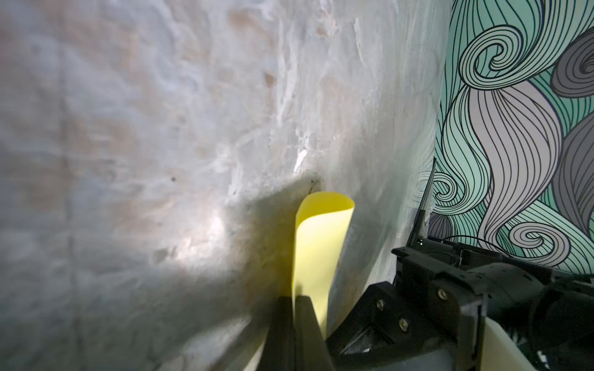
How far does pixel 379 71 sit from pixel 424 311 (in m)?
0.161

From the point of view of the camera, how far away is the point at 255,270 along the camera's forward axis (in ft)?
0.268

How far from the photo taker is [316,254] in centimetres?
10.0

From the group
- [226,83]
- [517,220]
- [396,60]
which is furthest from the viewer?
[517,220]

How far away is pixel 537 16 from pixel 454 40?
0.124 meters

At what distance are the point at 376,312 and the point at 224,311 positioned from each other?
4.95 inches

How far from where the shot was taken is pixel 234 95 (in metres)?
0.064

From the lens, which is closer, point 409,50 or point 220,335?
point 220,335

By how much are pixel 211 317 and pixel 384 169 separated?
189mm

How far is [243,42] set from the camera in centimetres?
6.4

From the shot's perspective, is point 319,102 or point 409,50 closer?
point 319,102

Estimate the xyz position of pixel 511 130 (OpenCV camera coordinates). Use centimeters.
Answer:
(51.7, -13.0, 49.1)

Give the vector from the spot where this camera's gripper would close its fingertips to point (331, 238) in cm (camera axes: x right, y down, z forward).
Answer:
(1.8, -2.8, 0.6)

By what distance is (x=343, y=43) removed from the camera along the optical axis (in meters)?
0.109

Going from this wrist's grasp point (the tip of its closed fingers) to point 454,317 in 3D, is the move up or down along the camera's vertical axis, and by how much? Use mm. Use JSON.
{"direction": "down", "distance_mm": 20}

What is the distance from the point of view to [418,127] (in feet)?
1.027

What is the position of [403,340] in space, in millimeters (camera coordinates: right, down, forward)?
(70, 90, 131)

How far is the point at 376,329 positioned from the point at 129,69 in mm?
184

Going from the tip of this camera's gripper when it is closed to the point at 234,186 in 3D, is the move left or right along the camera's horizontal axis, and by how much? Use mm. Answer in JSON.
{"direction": "left", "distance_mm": 20}

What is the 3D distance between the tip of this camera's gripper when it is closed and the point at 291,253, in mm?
22

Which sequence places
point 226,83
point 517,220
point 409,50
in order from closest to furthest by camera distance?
1. point 226,83
2. point 409,50
3. point 517,220

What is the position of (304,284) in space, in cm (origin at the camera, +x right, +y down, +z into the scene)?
(0.5, 4.2, 9.9)

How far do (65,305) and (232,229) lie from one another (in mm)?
39

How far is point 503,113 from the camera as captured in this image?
1.589 ft

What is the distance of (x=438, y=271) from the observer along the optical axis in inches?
5.55

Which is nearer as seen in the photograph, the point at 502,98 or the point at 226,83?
the point at 226,83

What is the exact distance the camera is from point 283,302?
8.8 centimetres
